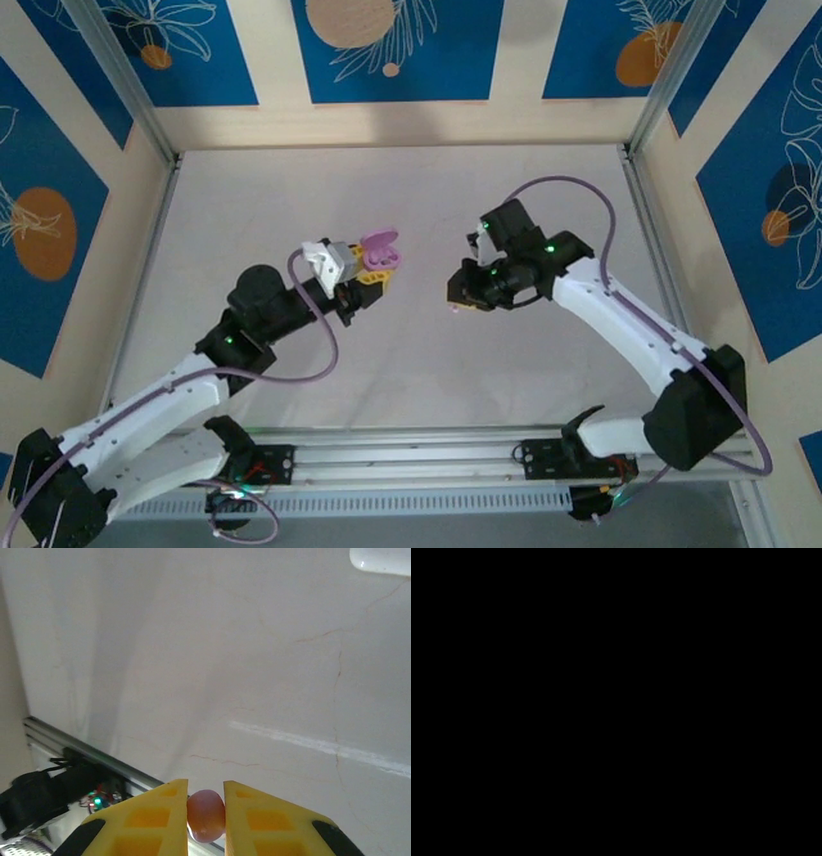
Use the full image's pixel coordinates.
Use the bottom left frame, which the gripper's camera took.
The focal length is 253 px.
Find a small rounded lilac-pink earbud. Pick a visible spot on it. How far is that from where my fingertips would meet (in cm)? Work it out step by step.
Where the fingertips would meet: at (208, 791), depth ≈ 9.4 cm
Small rounded lilac-pink earbud: at (205, 813), depth ≈ 8.4 cm
Forward = object depth - fingertip depth = 8.4 - 9.4 = -1.0 cm
Right of the fingertips ≈ -0.1 cm
Down from the fingertips ≈ 0.4 cm
Straight-line distance = √(forward² + right² + down²) = √((-1.0)² + (-0.1)² + 0.4²) = 1.1 cm
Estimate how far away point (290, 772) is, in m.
0.252
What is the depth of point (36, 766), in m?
0.691
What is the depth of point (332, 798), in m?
0.234
